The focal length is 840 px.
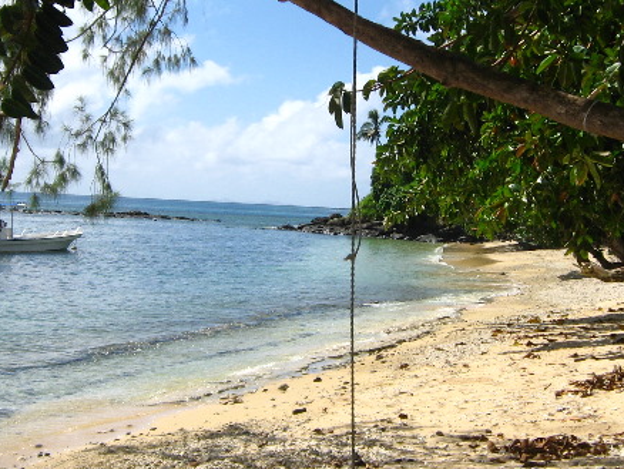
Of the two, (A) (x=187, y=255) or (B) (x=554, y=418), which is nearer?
(B) (x=554, y=418)

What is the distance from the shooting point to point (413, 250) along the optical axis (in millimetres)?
46708

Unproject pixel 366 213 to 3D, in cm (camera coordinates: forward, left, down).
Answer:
(5128, -337, -133)

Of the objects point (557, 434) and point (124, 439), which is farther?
point (124, 439)

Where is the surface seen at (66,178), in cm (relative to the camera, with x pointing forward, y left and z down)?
(547, 159, -36)

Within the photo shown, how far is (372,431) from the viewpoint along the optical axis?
22.2 feet

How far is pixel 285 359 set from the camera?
13.6m

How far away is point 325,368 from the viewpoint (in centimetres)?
1227

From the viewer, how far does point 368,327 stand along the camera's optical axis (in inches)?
673

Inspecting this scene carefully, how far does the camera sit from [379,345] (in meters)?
13.9

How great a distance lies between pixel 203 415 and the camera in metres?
9.19

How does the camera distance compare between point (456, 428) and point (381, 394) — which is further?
point (381, 394)

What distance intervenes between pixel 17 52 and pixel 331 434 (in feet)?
13.5

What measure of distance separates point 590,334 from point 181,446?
252 inches

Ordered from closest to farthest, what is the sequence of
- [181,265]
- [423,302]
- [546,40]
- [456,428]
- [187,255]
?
1. [546,40]
2. [456,428]
3. [423,302]
4. [181,265]
5. [187,255]

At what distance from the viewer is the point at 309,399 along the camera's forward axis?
9.28m

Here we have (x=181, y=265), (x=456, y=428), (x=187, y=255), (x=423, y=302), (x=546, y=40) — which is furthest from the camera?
(x=187, y=255)

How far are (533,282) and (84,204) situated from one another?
2104cm

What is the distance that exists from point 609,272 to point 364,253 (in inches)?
815

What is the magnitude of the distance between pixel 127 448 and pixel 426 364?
434cm

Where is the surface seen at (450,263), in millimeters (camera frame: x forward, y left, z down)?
(36575, -6065, 1228)

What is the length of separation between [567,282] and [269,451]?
1853 cm

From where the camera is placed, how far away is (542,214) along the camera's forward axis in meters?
9.22
